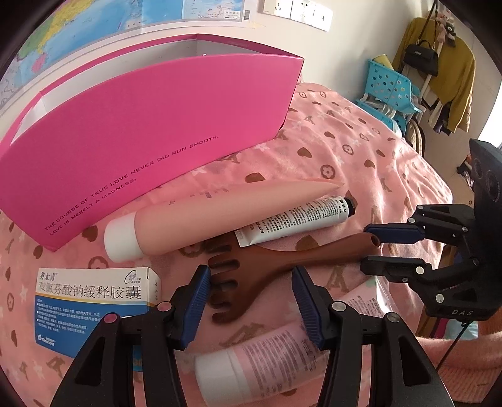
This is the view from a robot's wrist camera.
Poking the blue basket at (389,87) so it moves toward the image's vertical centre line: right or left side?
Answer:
Right
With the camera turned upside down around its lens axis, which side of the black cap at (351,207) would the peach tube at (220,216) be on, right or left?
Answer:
Right
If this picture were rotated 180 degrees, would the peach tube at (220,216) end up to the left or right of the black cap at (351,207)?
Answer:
Right
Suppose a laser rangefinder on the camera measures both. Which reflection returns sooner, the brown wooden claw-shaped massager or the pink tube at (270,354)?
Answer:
The pink tube
